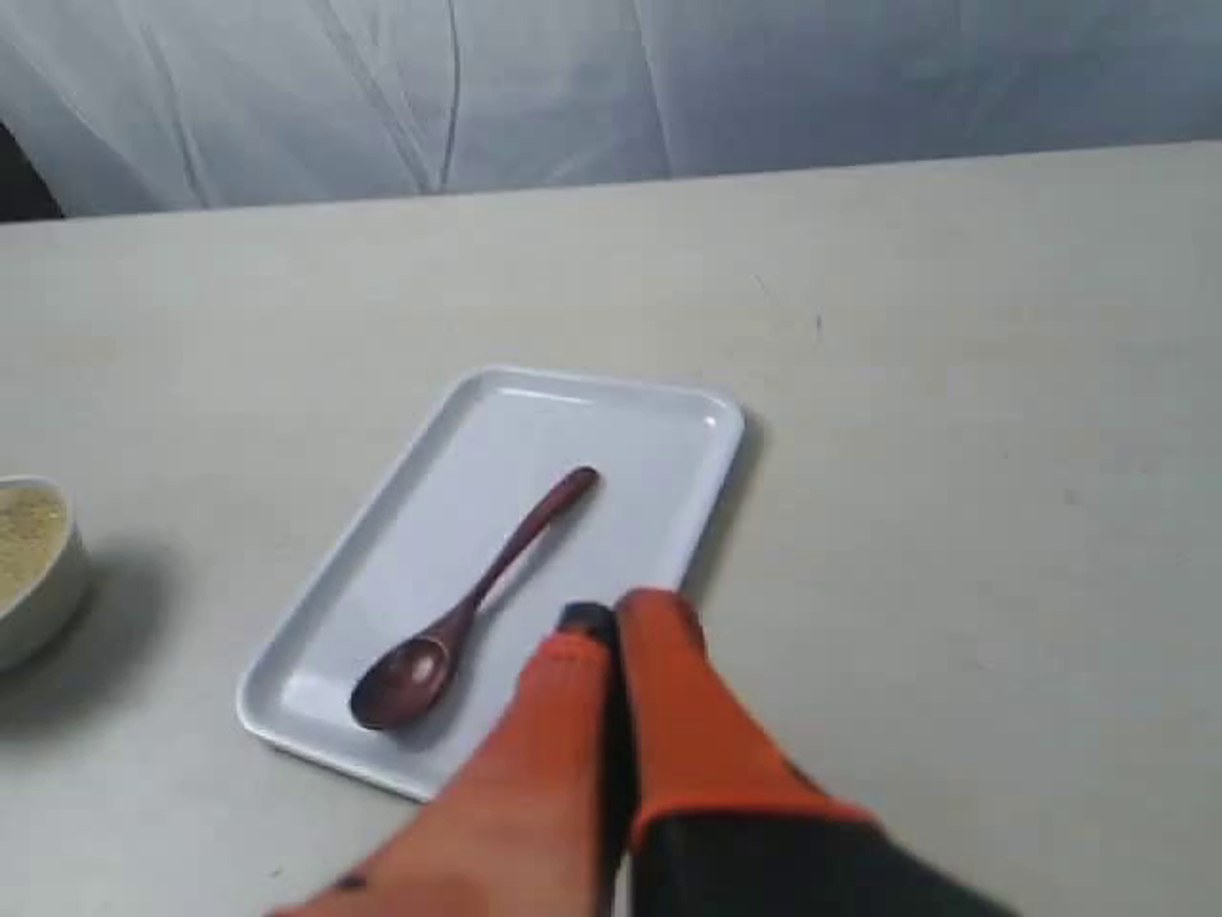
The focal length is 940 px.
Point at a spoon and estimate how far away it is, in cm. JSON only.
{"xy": [405, 682], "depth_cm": 44.1}
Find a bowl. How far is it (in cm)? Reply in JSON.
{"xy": [44, 562], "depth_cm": 52.2}
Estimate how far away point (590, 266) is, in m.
0.680
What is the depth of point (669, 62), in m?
0.805
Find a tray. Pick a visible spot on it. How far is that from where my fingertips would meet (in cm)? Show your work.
Where the fingertips would meet: at (621, 684), depth ≈ 12.0 cm
Tray: at (510, 428), depth ≈ 57.3 cm
Forward = object depth − fingertip depth = 57.3 − 12.0 = 45.3 cm
Right of the fingertips ≈ -6.1 cm
Down from the fingertips ≈ -2.8 cm
Total distance = √(forward² + right² + down²) = √(45.3² + (-6.1)² + (-2.8)²) = 45.8 cm
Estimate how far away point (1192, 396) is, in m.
0.476
